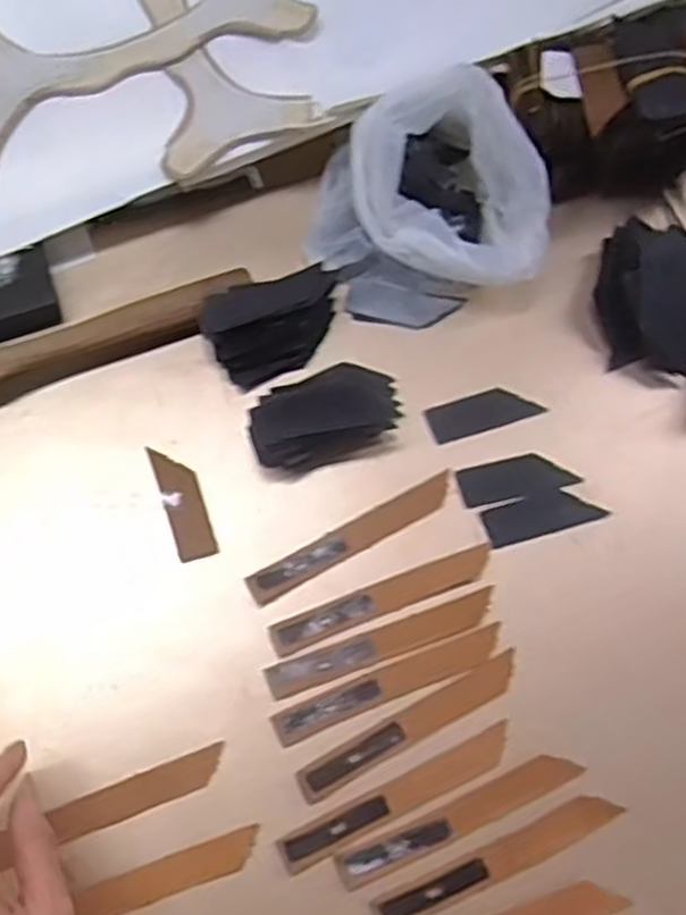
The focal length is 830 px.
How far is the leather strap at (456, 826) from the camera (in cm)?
39.9
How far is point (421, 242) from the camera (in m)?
0.441
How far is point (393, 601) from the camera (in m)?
0.436
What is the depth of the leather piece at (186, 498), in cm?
46.1
